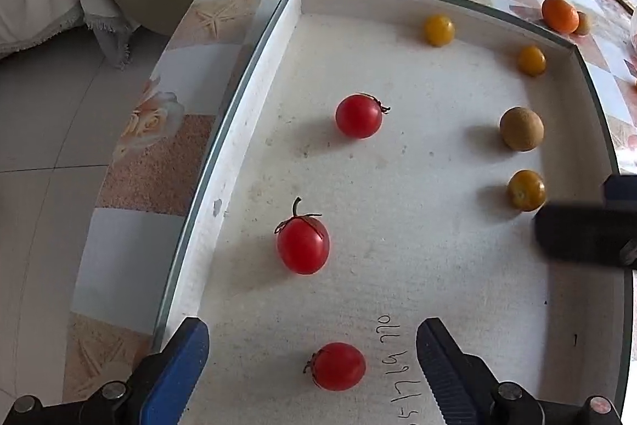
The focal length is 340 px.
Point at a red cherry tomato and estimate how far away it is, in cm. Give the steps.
Pixel: (301, 237)
Edges: (279, 223), (327, 255)
Apparent span = sqrt((327 - 279)**2 + (255 - 223)**2) = 58 px
Physical span ~ 2.4 cm
Distance = focal length * physical span / apparent span = 340 * 2.4 / 58 = 14.1 cm
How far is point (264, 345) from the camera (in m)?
0.141
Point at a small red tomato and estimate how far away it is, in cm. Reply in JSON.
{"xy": [359, 113], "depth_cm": 15.4}
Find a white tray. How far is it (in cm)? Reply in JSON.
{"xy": [426, 235], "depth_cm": 15.3}
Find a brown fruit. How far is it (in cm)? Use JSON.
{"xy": [520, 126], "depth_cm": 14.9}
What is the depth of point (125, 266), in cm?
15.8
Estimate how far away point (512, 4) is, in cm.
22.4
